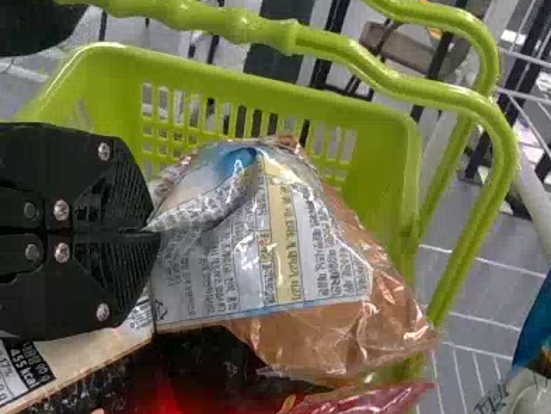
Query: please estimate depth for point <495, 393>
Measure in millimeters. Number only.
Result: 424
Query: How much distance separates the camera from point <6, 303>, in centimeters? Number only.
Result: 12.2
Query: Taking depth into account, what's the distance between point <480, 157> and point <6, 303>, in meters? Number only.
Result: 2.592
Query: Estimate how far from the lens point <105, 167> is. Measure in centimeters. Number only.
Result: 15.5
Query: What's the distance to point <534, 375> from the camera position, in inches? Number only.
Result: 15.5
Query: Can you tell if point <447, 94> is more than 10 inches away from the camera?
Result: no
